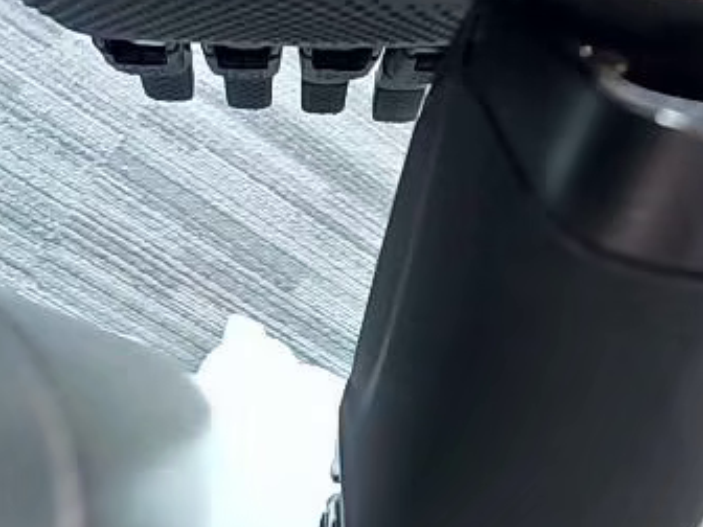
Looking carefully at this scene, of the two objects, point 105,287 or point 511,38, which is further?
point 105,287

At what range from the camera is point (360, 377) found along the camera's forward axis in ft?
0.245

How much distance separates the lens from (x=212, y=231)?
592 millimetres

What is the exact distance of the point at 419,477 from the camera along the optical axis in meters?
0.066

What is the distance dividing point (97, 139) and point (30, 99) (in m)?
0.067

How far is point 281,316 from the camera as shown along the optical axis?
61.1 cm

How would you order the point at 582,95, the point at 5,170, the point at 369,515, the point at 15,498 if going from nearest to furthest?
1. the point at 582,95
2. the point at 369,515
3. the point at 15,498
4. the point at 5,170

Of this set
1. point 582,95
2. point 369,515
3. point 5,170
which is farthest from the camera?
point 5,170

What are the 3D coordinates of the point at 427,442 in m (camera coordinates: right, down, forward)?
(0.007, 0.017, 0.064)

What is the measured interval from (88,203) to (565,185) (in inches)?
22.08

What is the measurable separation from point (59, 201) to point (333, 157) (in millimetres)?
275

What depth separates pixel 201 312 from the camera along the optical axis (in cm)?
58.0

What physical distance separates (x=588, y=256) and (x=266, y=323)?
567 millimetres

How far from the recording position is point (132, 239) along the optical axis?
560 mm

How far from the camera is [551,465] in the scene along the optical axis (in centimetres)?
6.0

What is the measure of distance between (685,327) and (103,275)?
55.4cm

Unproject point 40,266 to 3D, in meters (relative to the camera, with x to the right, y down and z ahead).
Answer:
(-0.270, 0.003, 0.526)

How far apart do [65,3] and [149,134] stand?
0.544 metres

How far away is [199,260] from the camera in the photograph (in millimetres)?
584

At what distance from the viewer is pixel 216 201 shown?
0.596 meters

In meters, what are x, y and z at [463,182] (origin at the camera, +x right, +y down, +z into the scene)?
(0.010, -0.007, 0.056)

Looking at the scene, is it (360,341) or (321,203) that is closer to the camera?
(360,341)
